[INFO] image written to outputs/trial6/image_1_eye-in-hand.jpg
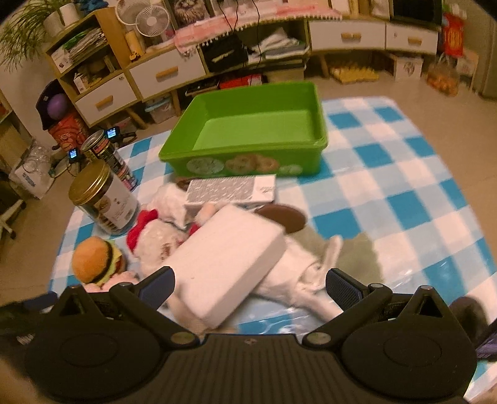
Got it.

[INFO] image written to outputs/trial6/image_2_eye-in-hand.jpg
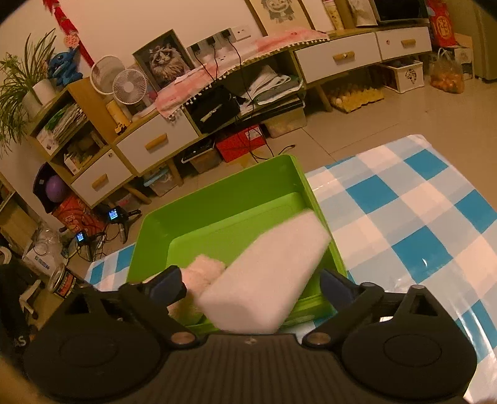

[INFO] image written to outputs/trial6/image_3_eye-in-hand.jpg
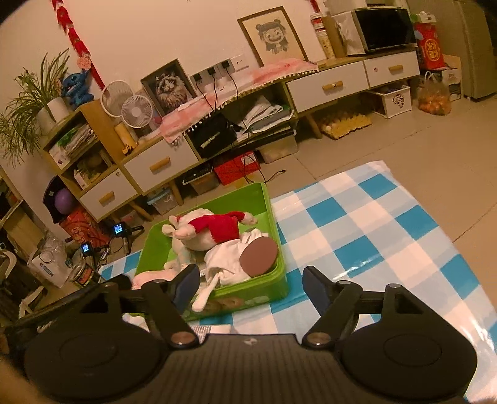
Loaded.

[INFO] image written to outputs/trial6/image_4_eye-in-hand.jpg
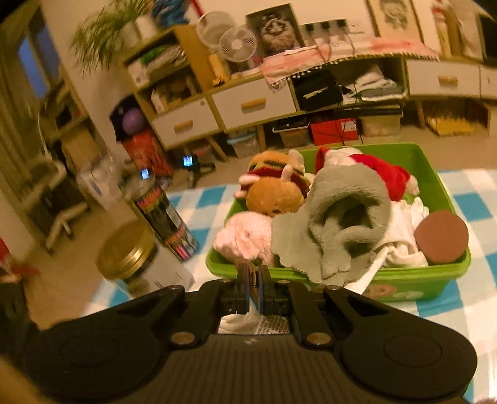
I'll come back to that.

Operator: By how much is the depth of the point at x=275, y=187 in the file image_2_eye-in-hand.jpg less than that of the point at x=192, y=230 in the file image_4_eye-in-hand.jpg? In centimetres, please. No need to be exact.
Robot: 6 cm
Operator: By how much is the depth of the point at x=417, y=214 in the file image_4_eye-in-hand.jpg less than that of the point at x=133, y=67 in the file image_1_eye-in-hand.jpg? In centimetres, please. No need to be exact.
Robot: 68 cm
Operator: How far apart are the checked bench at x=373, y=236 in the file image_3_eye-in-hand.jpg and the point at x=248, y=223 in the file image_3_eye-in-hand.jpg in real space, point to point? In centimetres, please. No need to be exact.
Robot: 18 cm
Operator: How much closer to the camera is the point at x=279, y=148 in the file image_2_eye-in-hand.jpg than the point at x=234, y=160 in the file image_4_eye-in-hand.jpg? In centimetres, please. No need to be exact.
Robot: 22 cm
